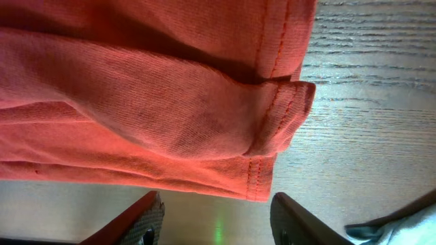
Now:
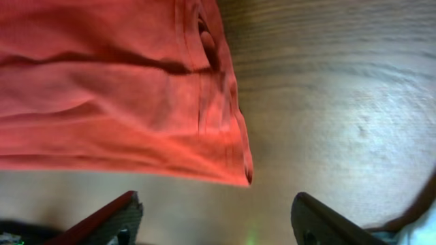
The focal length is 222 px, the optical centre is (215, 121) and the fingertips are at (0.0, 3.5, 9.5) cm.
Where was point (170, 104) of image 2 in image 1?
[216, 121]
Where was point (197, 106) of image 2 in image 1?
[257, 127]
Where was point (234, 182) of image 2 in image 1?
[250, 198]
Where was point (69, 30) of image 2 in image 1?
out of view
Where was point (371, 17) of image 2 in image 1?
out of view
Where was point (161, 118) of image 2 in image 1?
[195, 138]
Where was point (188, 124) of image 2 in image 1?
[235, 150]
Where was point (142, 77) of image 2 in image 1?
[173, 76]
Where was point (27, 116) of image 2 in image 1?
out of view
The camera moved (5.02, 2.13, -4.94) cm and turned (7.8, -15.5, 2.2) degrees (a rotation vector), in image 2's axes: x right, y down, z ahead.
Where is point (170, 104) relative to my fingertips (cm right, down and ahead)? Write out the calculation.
Same point in image 1: (216, 121)
Lens distortion: small
With the camera's turn undone = (216, 121) rotated by (-7.8, 15.5, -2.2) degrees = (279, 151)
Shift in x = 279 - 170 = 109 px
Pixels from centre = 279 - 215 = 64 px
Depth = (focal length * move right - pixels from centre * move ahead) / shift = (222 * 5.02 - 64 * (-4.94)) / 109 = (1114.44 - (-316.16)) / 109 = 1430.6 / 109 = 13.1 cm
Right of the camera = (x - centre x) * depth / focal length = (170 - 215) * 13.1 / 222 = -2.7 cm
Down from the camera = (y - centre y) * depth / focal length = (104 - 121) * 13.1 / 222 = -1.0 cm
From the fingertips = (right, down, depth) - fingertips = (-2.7, -1.0, 13.1) - (0.0, 3.5, 9.5) = (-2.7, -4.5, 3.6) cm
Would closing now pinch that exact spot? no
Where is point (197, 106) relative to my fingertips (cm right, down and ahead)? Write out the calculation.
Same point in image 1: (257, 127)
Lens distortion: small
With the camera's turn undone = (257, 127) rotated by (-7.8, 15.5, -2.2) degrees = (326, 157)
Shift in x = 326 - 197 = 129 px
Pixels from centre = 326 - 215 = 111 px
Depth = (focal length * move right - pixels from centre * move ahead) / shift = (222 * 5.02 - 111 * (-4.94)) / 129 = (1114.44 - (-548.34)) / 129 = 1662.78 / 129 = 12.9 cm
Right of the camera = (x - centre x) * depth / focal length = (197 - 215) * 12.9 / 222 = -1.0 cm
Down from the camera = (y - centre y) * depth / focal length = (106 - 121) * 12.9 / 222 = -0.9 cm
From the fingertips = (right, down, depth) - fingertips = (-1.0, -0.9, 12.9) - (0.0, 3.5, 9.5) = (-1.0, -4.4, 3.4) cm
Would closing now pinch that exact spot? no
